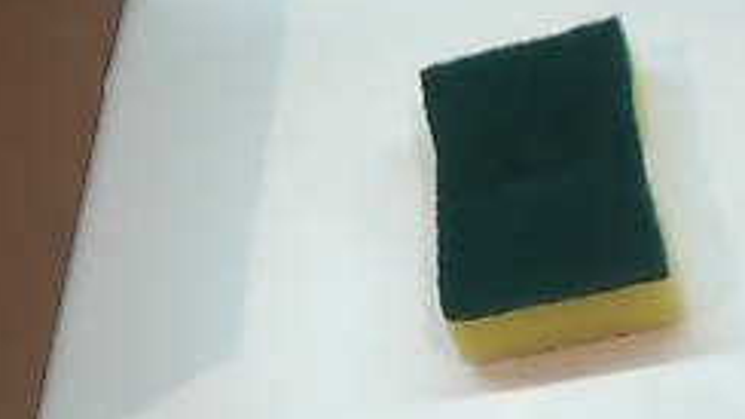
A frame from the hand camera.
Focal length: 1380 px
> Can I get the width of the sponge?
6.6cm
